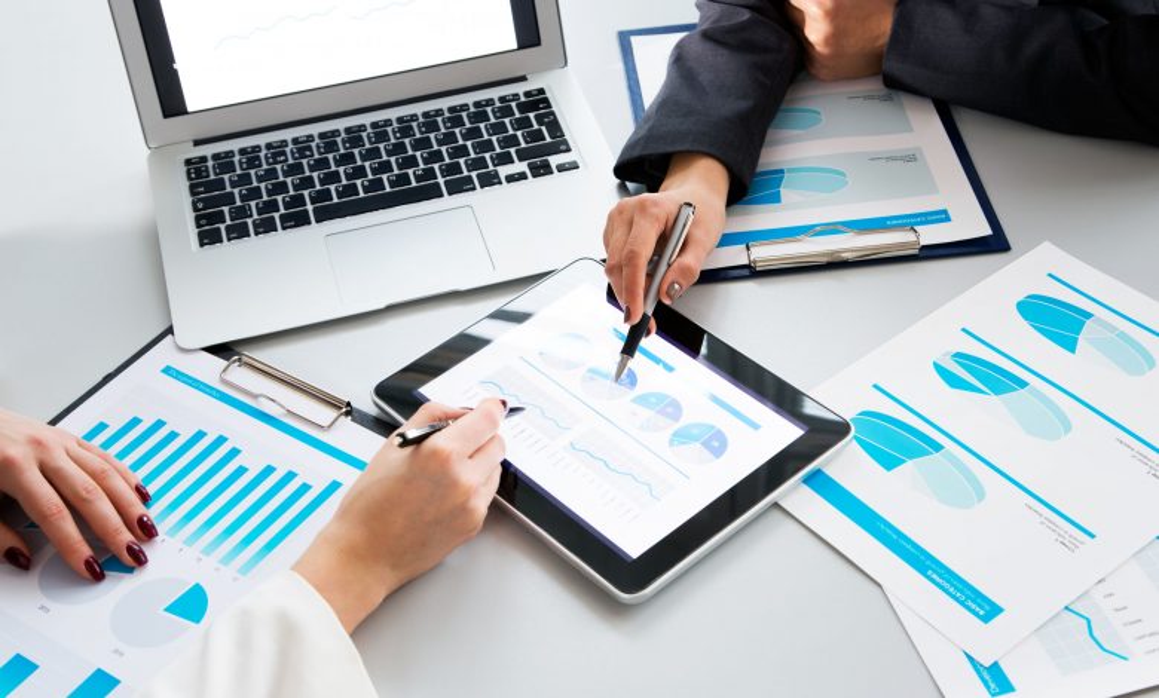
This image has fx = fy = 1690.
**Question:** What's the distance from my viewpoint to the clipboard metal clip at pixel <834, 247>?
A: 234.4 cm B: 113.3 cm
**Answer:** B: 113.3 cm

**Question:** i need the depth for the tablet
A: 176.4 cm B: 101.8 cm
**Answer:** B: 101.8 cm

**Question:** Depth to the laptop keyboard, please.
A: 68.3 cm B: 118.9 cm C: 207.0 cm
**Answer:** B: 118.9 cm

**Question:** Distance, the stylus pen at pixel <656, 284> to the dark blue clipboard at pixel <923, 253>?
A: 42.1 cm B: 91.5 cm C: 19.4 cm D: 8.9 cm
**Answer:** C: 19.4 cm

